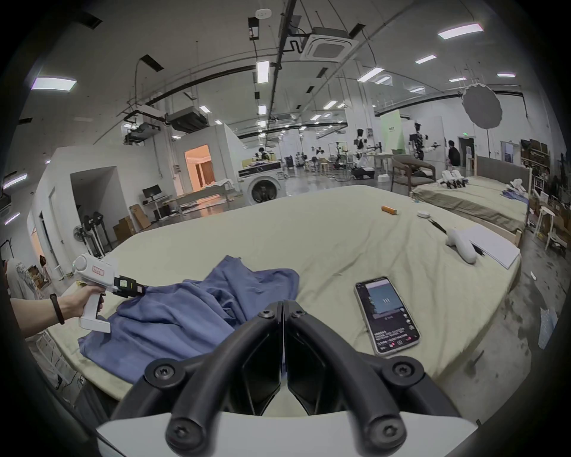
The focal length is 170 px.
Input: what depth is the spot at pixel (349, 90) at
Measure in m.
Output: Around 5.17 meters
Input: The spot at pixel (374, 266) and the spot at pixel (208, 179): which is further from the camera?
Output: The spot at pixel (208, 179)
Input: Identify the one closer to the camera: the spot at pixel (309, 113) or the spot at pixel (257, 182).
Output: The spot at pixel (257, 182)
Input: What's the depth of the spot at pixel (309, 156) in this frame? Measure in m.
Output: Around 7.73 meters
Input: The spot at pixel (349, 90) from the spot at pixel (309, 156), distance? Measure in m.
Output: Around 3.70 meters
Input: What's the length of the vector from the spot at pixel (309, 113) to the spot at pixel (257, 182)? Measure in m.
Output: Around 7.72 meters
